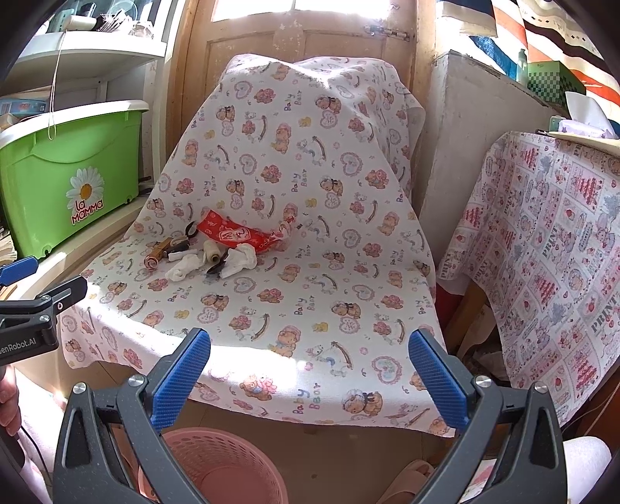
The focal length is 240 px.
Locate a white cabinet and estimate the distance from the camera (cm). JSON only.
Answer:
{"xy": [465, 127], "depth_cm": 36.9}

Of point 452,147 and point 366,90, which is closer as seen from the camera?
point 366,90

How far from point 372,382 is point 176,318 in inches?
9.03

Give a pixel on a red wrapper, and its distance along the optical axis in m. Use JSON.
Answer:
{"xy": [232, 235], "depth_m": 0.393}

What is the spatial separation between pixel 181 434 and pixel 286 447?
286 mm

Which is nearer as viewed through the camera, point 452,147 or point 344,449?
point 452,147

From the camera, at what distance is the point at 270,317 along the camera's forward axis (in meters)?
0.272

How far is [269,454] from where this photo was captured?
426 millimetres

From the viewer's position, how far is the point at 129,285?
27.6 cm

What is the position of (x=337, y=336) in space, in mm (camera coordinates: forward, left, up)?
(258, -31, -84)

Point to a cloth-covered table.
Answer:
(542,263)

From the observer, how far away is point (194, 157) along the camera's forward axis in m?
0.349

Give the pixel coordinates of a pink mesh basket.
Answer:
[221,468]

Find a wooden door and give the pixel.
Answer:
[303, 39]

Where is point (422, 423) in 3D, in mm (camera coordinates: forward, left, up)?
(188, -120, -171)

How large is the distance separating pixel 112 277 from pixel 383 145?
1.629 ft

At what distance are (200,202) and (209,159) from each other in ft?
0.280

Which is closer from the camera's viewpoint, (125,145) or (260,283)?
(260,283)

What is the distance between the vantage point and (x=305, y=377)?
20.7 cm

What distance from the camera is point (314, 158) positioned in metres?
0.339

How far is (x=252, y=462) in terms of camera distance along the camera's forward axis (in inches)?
12.68

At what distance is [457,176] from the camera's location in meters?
0.429
